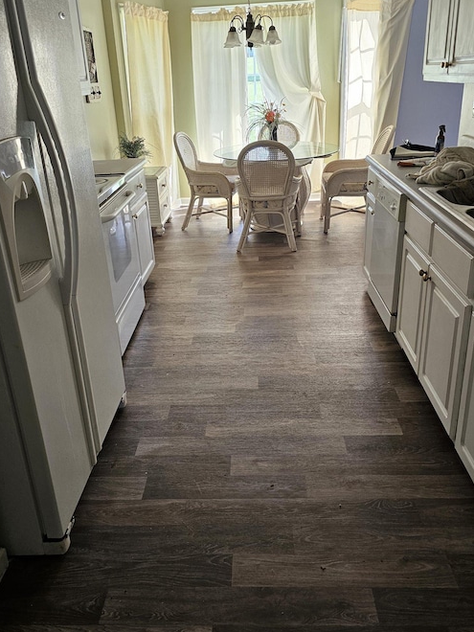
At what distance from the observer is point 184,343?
10.7ft

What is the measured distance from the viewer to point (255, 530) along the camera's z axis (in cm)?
193

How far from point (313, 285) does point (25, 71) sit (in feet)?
9.05

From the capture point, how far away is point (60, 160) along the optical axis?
1754 mm

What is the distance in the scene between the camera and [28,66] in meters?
1.59

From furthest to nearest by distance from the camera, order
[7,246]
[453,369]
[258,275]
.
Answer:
[258,275]
[453,369]
[7,246]

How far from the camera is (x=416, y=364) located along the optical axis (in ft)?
8.55

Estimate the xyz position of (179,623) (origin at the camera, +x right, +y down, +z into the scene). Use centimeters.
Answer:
(-17, 89, 162)

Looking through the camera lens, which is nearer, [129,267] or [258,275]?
[129,267]

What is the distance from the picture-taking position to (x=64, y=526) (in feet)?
6.03

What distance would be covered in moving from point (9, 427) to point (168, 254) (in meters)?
3.32

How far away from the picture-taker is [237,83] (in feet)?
20.4

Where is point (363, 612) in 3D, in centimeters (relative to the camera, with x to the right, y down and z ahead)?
(37, 86, 163)

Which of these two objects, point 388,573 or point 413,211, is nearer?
point 388,573

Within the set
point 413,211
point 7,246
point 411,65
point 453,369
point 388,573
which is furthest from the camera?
point 411,65

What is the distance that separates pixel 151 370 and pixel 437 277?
154cm

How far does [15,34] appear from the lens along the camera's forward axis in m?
1.53

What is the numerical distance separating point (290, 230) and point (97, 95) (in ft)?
6.86

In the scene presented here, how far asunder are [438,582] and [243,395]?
48.7 inches

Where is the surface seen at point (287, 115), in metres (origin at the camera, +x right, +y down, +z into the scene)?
(0.59, -2.32, 6.29)

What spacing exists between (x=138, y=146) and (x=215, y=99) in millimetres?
1548

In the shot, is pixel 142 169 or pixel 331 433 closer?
pixel 331 433

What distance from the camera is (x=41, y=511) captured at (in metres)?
1.77
